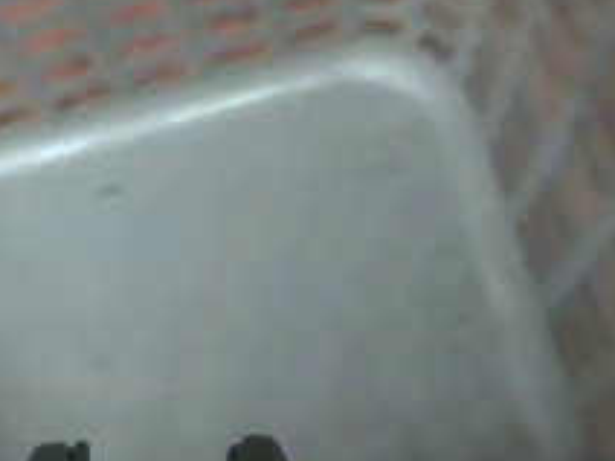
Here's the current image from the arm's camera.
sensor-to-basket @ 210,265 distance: 412 millimeters
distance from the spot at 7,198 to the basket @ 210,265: 106 millimeters
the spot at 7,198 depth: 433 millimeters
